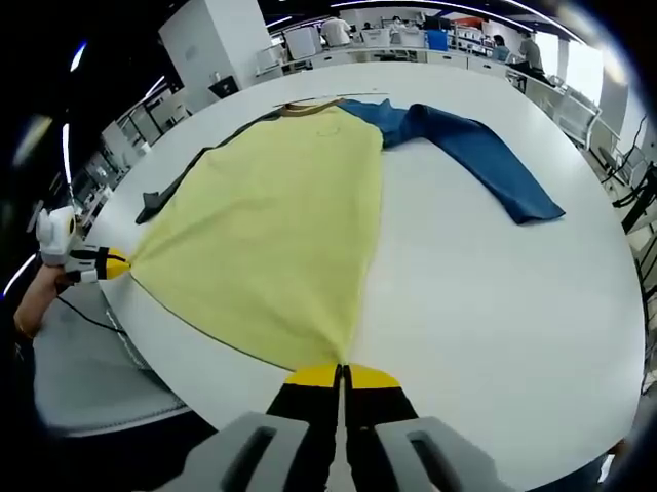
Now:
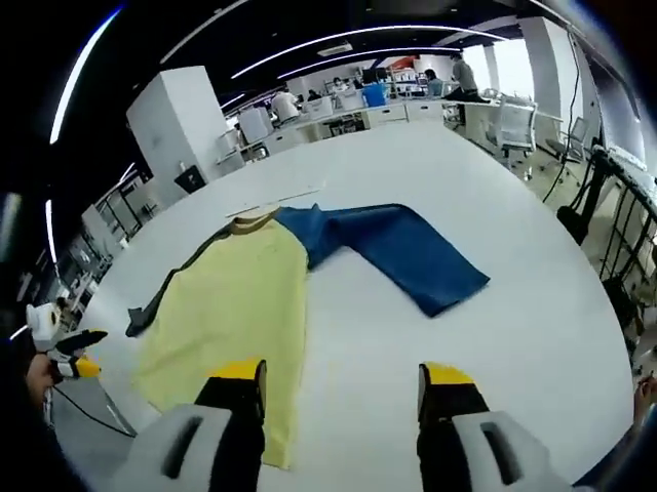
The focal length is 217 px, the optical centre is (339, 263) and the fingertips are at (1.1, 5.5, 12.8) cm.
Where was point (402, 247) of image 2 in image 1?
[486, 155]
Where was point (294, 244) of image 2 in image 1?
[363, 126]
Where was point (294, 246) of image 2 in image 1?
[364, 127]
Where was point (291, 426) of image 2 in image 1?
[354, 320]
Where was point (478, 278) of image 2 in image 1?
[555, 208]
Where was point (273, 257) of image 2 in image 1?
[337, 134]
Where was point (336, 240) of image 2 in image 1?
[418, 127]
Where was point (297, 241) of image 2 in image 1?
[367, 124]
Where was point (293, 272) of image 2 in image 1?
[364, 147]
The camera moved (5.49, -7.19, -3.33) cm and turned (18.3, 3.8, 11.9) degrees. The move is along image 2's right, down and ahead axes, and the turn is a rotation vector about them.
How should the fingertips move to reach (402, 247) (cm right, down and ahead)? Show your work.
Match in image 1: (486, 155)
Lens distortion: too large to triangulate
Depth ≈ 27.3 cm
Right of the camera ≈ 8.3 cm
Down from the camera ≈ -2.1 cm
From the fingertips = (right, down, depth) - fingertips = (8.3, -2.1, 27.3) - (1.1, 5.5, 12.8) = (7.2, -7.6, 14.5) cm
Between the fingers? no
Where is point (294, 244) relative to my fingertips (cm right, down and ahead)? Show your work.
Match in image 1: (363, 126)
Lens distortion: too large to triangulate
Depth ≈ 33.4 cm
Right of the camera = (x - centre x) × depth / focal length = (294 - 339) × 33.4 / 217 = -6.9 cm
Down from the camera = (y - centre y) × depth / focal length = (244 - 263) × 33.4 / 217 = -2.9 cm
From the fingertips = (right, down, depth) - fingertips = (-6.9, -2.9, 33.4) - (1.1, 5.5, 12.8) = (-8.0, -8.4, 20.6) cm
Between the fingers? no
